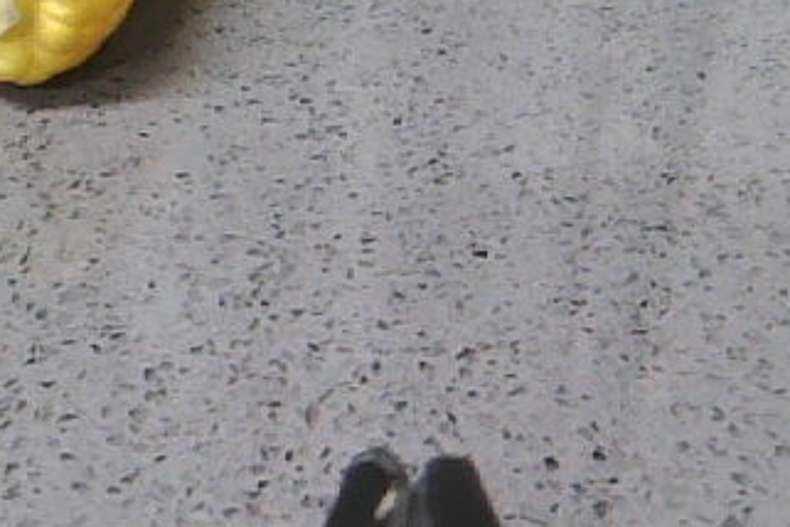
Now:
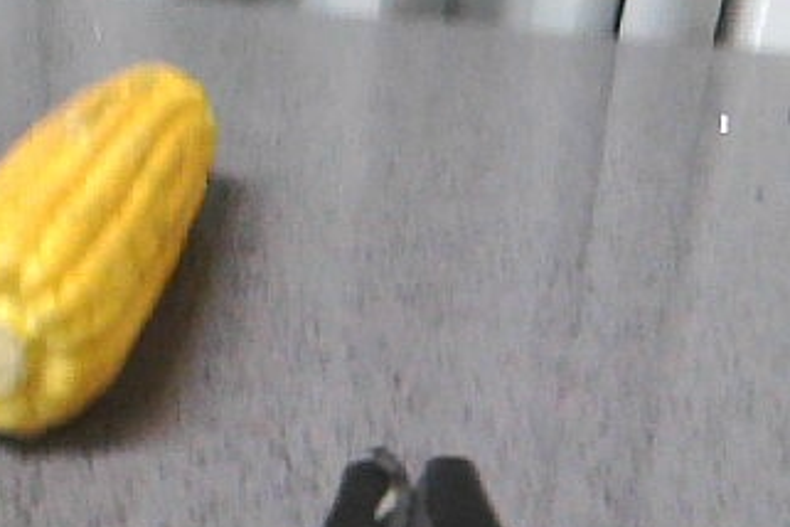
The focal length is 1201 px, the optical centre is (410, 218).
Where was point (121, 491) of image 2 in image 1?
[136, 138]
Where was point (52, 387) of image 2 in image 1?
[48, 27]
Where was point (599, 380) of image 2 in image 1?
[646, 20]
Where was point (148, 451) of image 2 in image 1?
[162, 101]
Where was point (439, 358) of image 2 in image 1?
[471, 4]
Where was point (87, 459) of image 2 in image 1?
[97, 109]
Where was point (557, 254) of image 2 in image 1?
out of view
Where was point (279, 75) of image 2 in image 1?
out of view
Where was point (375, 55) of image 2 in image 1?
out of view
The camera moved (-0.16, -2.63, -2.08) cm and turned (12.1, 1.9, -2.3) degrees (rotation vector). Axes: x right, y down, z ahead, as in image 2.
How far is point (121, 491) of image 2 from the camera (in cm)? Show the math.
Match in image 1: (136, 138)
Lens distortion: small
Without the rotation = (136, 138) rotated by (-12.1, -1.9, 2.3) degrees = (90, 381)
Shift in y = 381 - 491 = -110 px
Pixels from centre = 381 - 218 = 163 px
Depth = (focal length * move down - pixels from centre * move ahead) / shift = (1201 * (-2.63) - 163 * (-2.08)) / (-110) = (-3158.63 - (-339.04)) / (-110) = -2819.59 / (-110) = 25.6 cm
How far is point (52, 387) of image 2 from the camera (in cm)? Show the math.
Match in image 1: (48, 27)
Lens distortion: small
Without the rotation = (48, 27) rotated by (-12.1, -1.9, 2.3) degrees = (12, 266)
Shift in y = 266 - 387 = -121 px
Pixels from centre = 266 - 218 = 48 px
Depth = (focal length * move down - pixels from centre * move ahead) / shift = (1201 * (-2.63) - 48 * (-2.08)) / (-121) = (-3158.63 - (-99.84)) / (-121) = -3058.79 / (-121) = 25.3 cm
